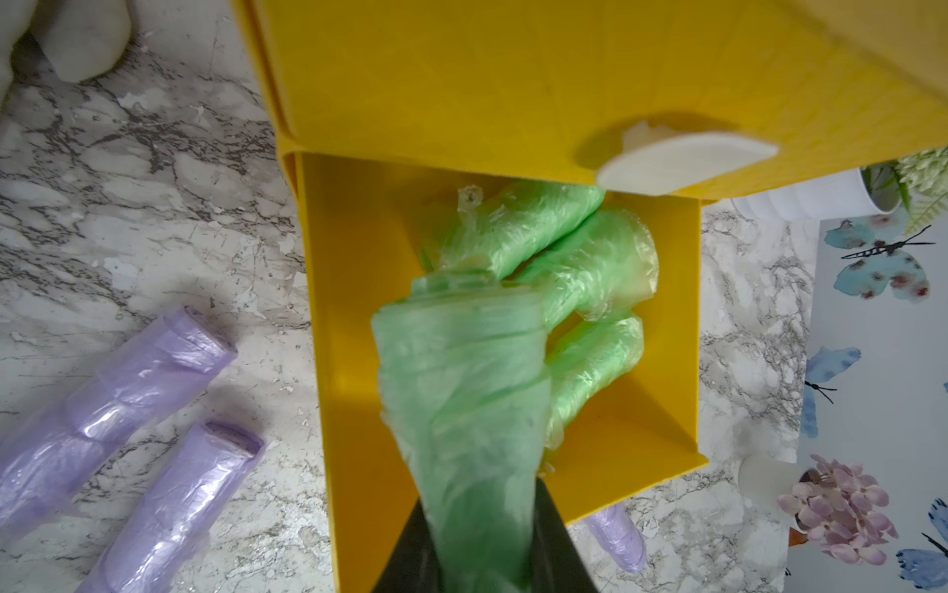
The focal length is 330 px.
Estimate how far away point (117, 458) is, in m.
0.184
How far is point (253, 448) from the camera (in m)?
0.192
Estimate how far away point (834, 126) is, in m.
0.077
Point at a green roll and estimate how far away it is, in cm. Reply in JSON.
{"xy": [597, 273], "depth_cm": 17.0}
